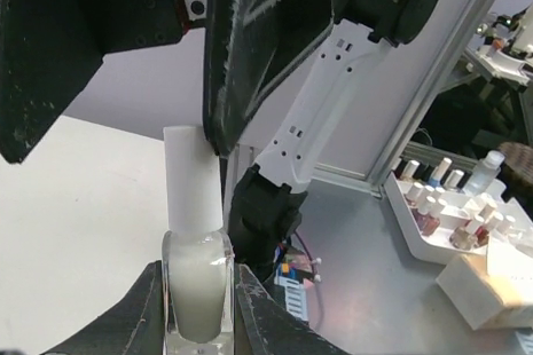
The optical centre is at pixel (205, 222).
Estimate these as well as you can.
1. What is the 3D position of the small bottle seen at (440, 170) relative to the camera, given as x, y, z in millimetres with axes x right, y down, z forward?
(447, -100, 849)
